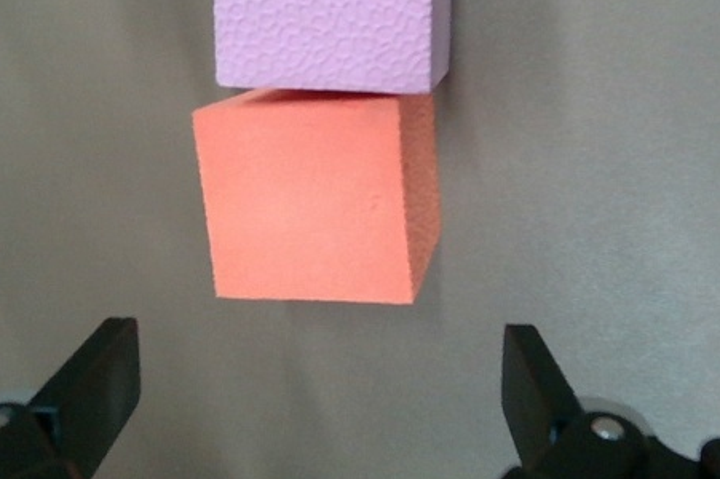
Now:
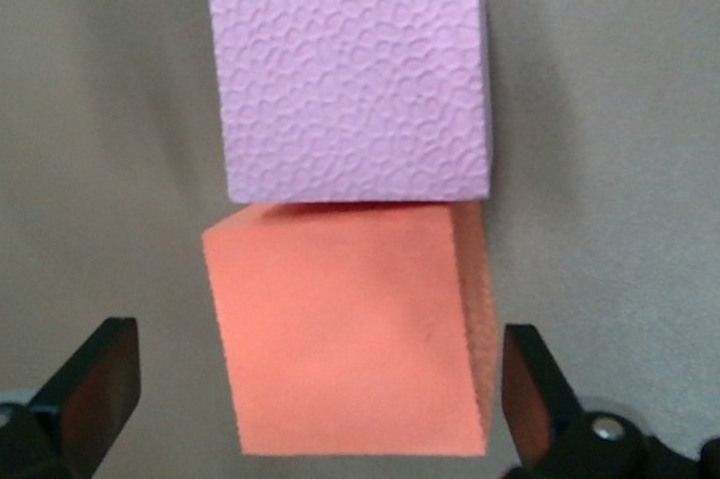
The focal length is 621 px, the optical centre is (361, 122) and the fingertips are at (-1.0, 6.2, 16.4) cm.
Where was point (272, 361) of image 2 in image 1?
[244, 221]
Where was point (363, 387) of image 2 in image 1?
[317, 245]
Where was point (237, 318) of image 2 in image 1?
[217, 184]
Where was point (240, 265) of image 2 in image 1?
[222, 140]
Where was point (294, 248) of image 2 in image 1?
[268, 127]
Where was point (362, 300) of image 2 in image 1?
[321, 173]
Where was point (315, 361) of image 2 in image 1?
[279, 223]
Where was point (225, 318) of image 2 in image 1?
[207, 184]
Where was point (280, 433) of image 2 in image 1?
[247, 281]
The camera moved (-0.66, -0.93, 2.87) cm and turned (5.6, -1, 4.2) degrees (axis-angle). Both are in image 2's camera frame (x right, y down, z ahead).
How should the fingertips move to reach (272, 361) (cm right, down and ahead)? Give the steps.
Same point in image 1: (244, 221)
Lens distortion: small
Without the rotation = (244, 221) rotated by (-5.6, 1, -4.2) degrees = (263, 292)
Parallax in y = 292 - 361 = -69 px
Pixels from centre = 292 - 122 = 170 px
Depth = (focal length * move down - pixels from centre * move ahead) / parallax = (621 * (-0.93) - 170 * 2.87) / (-69) = (-577.53 - 487.9) / (-69) = -1065.43 / (-69) = 15.4 cm
Right of the camera = (x - centre x) * depth / focal length = (272 - 361) * 15.4 / 621 = -2.2 cm
Down from the camera = (y - centre y) * depth / focal length = (361 - 122) * 15.4 / 621 = 5.9 cm
From the fingertips = (right, down, depth) - fingertips = (-2.2, 5.9, 15.4) - (-1.0, 6.2, 16.4) = (-1.2, -0.3, -1.0) cm
Between the fingers? yes
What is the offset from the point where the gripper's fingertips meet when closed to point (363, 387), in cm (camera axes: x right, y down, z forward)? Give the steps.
Same point in image 1: (317, 245)
Lens distortion: small
Without the rotation = (317, 245) rotated by (-5.6, 1, -4.2) degrees = (339, 312)
Parallax in y = 312 - 387 = -75 px
Pixels from centre = 312 - 122 = 190 px
Depth = (focal length * move down - pixels from centre * move ahead) / parallax = (621 * (-0.93) - 190 * 2.87) / (-75) = (-577.53 - 545.3) / (-75) = -1122.83 / (-75) = 15.0 cm
Right of the camera = (x - centre x) * depth / focal length = (363 - 361) * 15.0 / 621 = 0.0 cm
Down from the camera = (y - centre y) * depth / focal length = (387 - 122) * 15.0 / 621 = 6.4 cm
From the fingertips = (right, down, depth) - fingertips = (0.0, 6.4, 15.0) - (-1.0, 6.2, 16.4) = (1.0, 0.2, -1.4) cm
Between the fingers? yes
